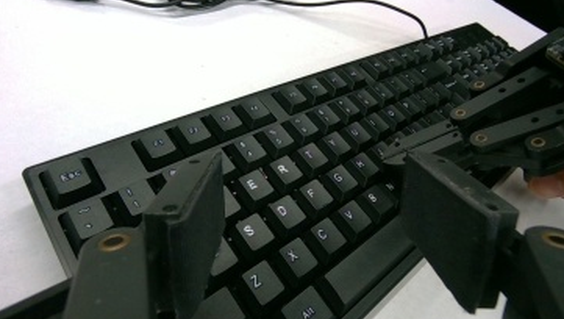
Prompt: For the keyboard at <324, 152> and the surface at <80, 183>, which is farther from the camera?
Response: the keyboard at <324, 152>

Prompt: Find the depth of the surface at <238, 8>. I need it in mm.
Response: 295 millimetres

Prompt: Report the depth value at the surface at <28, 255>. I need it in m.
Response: 0.14 metres

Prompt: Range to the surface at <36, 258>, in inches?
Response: 5 inches

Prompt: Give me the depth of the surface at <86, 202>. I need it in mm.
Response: 137 millimetres

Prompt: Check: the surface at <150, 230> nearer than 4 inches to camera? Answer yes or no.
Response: yes

